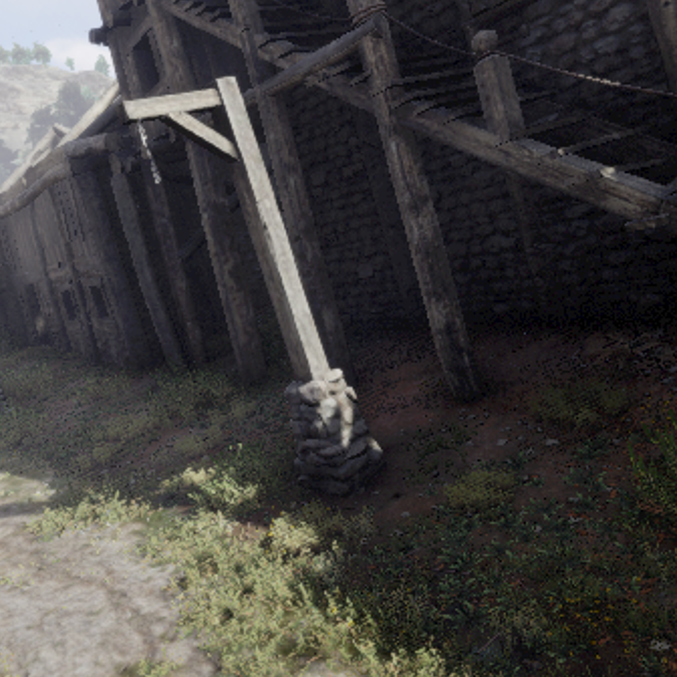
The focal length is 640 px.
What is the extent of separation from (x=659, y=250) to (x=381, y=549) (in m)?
5.43

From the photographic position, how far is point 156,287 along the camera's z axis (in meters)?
13.8

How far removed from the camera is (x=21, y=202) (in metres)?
19.0

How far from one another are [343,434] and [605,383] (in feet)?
10.6

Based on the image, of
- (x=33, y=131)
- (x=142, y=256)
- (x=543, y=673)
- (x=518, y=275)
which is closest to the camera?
(x=543, y=673)

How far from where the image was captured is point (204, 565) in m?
6.68

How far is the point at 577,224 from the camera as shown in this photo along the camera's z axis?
31.0 ft

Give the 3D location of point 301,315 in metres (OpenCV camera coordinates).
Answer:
(-0.45, -0.30, 7.41)

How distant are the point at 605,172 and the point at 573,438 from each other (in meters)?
2.82

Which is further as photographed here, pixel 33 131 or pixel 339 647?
pixel 33 131

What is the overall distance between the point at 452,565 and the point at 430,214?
4434 millimetres

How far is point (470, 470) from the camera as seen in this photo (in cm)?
742

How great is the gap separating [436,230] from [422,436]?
262 cm

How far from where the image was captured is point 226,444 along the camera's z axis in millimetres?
9921

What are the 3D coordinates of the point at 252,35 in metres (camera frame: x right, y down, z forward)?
(-1.34, -4.78, 9.52)

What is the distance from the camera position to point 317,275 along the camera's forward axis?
10.4 meters

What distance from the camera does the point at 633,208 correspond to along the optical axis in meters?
6.70

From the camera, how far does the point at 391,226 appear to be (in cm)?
1164

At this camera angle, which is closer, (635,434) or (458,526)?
(458,526)

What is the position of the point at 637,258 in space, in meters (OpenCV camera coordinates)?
(3.90, -1.13, 9.09)

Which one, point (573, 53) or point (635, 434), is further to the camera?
point (573, 53)

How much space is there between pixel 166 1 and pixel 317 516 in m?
9.32

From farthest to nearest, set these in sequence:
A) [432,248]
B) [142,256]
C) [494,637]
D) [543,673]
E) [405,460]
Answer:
[142,256], [432,248], [405,460], [494,637], [543,673]
